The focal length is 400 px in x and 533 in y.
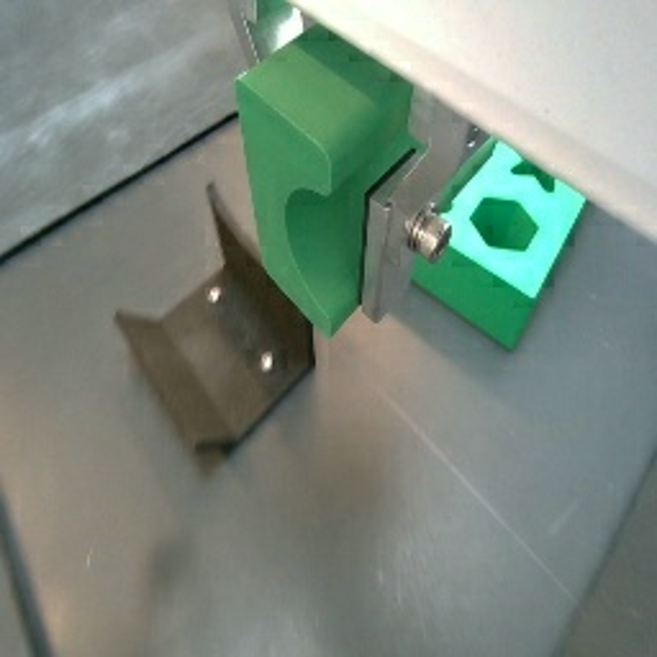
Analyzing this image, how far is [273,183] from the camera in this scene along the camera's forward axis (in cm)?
11.7

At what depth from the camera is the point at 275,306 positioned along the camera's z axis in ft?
1.04

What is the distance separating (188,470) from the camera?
0.947 ft

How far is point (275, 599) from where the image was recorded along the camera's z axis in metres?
0.25

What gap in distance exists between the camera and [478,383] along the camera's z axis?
1.023ft

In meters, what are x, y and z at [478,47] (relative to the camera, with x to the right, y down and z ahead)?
(0.026, -0.034, 0.065)

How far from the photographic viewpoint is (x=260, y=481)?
0.28 metres

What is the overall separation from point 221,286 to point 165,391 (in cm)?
10.7

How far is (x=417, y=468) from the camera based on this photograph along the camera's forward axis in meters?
0.28

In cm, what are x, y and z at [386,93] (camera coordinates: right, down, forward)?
(1.6, -4.4, 10.0)

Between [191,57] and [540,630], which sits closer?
[540,630]

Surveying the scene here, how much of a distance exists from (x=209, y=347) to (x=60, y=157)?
0.831 feet

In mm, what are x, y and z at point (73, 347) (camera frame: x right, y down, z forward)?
(-216, 13, 346)

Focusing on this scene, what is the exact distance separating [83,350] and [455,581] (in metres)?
0.32

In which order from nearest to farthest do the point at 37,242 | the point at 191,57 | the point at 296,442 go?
the point at 296,442
the point at 37,242
the point at 191,57

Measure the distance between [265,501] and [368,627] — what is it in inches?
3.48

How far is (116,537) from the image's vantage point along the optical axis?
0.879ft

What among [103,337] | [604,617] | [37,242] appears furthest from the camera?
[37,242]

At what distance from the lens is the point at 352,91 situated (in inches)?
3.95

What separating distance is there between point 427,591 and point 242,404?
15.9cm

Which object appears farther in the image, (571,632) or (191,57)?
(191,57)

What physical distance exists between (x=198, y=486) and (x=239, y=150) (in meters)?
0.31

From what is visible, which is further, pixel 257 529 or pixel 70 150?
pixel 70 150
